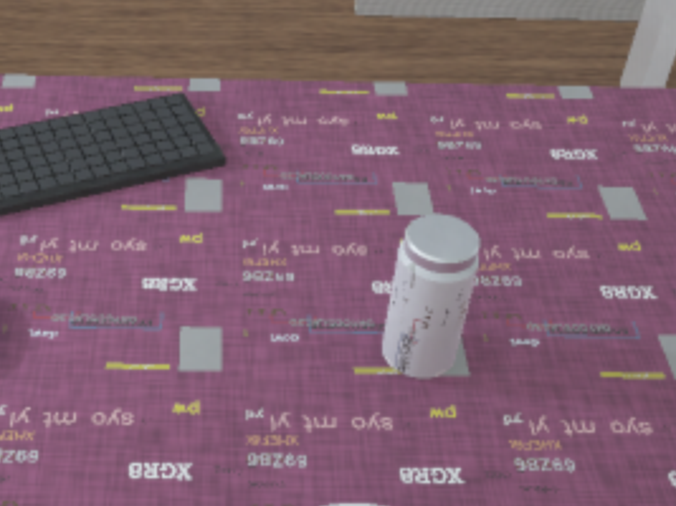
Operator: How far does the camera sit from the jar at pixel (431, 294)?
Options: 35.6 inches | 17.4 inches
Robot: 35.6 inches
Operator: Is it the point at (345, 476) or the point at (530, 244) that's closer to the camera?
Options: the point at (530, 244) | the point at (345, 476)
Robot: the point at (345, 476)
Operator: what depth is the point at (46, 39) at
Options: 50.7 inches | 23.5 inches | 109.6 inches | 10.9 inches
Robot: 109.6 inches
